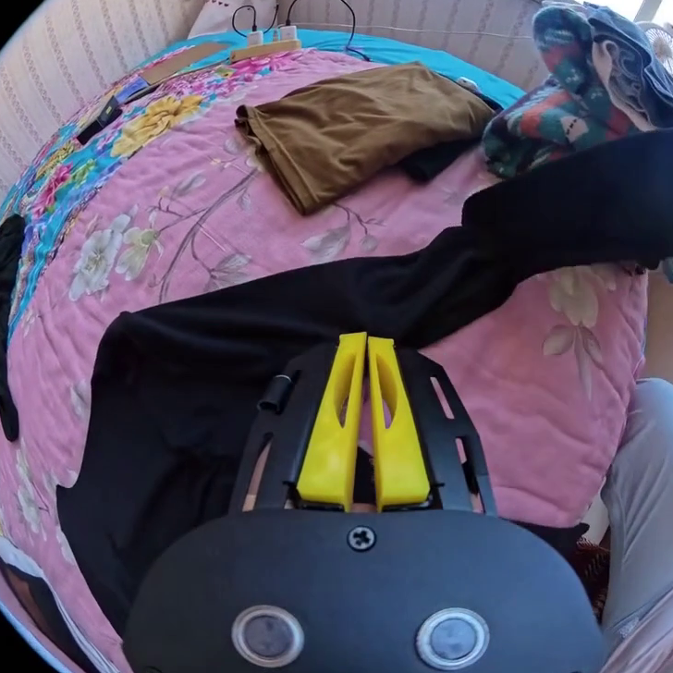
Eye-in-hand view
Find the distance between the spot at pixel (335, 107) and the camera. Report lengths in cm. ~20.0 cm
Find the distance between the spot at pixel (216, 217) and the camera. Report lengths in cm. ~20.1 cm
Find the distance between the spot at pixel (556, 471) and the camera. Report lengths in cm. ~12.4 cm
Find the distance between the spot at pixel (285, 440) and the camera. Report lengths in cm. ~7.4 cm
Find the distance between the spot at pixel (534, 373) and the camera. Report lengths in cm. ~14.8 cm
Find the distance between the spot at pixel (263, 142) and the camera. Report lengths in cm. ~20.5 cm
